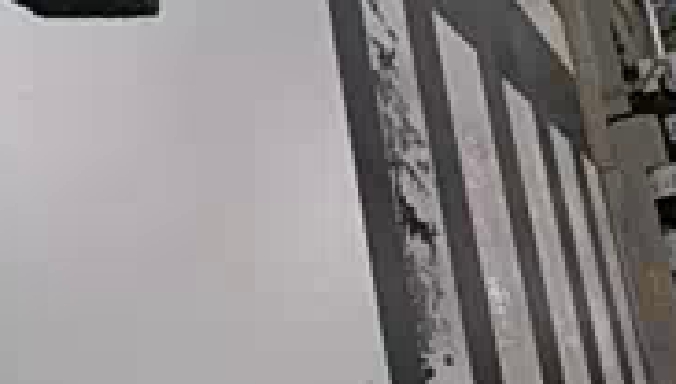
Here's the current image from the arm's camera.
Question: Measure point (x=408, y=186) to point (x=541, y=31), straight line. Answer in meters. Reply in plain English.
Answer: The distance from point (x=408, y=186) to point (x=541, y=31) is 3.45 meters.

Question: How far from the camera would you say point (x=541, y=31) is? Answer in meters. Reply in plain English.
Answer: By my estimate, point (x=541, y=31) is 5.81 meters from the camera.

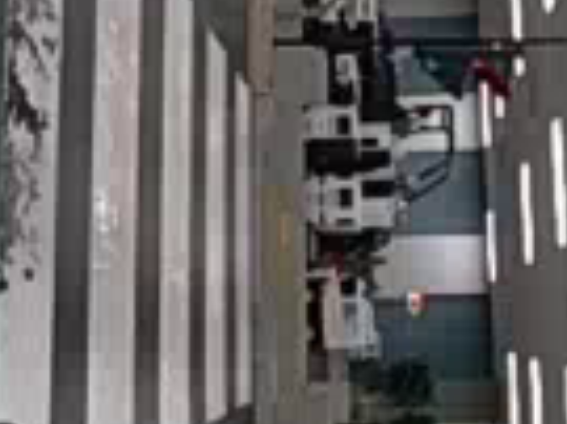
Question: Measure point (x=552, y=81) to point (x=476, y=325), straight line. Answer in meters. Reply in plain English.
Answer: The distance from point (x=552, y=81) to point (x=476, y=325) is 7.08 meters.

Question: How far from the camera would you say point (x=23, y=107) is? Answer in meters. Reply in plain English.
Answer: By my estimate, point (x=23, y=107) is 2.70 meters from the camera.

